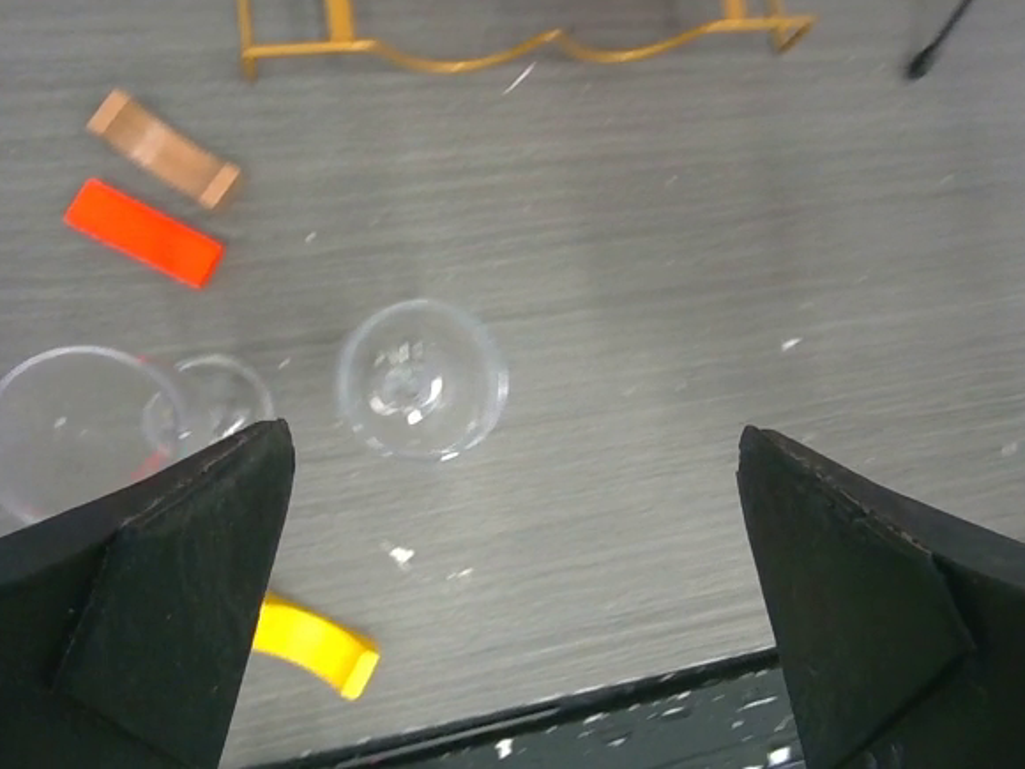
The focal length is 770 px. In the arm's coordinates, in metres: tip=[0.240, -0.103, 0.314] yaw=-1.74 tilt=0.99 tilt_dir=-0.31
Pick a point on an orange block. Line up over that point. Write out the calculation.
Orange block: at (106, 213)
Spot straight below the gripper: (436, 435)
Gap right in the image ≈ -0.158 m
Gap up in the image ≈ 0.114 m
Image right, in the arm's axes = (cos(yaw), sin(yaw)) = (cos(-1.74), sin(-1.74)) = (-0.168, -0.986)
Image up, in the arm's axes = (-sin(yaw), cos(yaw)) = (0.986, -0.168)
Move = gap right × image right + gap up × image up = -0.158 × (-0.168, -0.986) + 0.114 × (0.986, -0.168) = (0.139, 0.137) m
Goal = tip + move = (0.240, -0.103) + (0.139, 0.137) = (0.379, 0.034) m
Length of the move = √(0.139² + 0.137²) = 0.195 m
Lined up to begin with (within 0.02 m)? 0.195 ≥ 0.02, so no
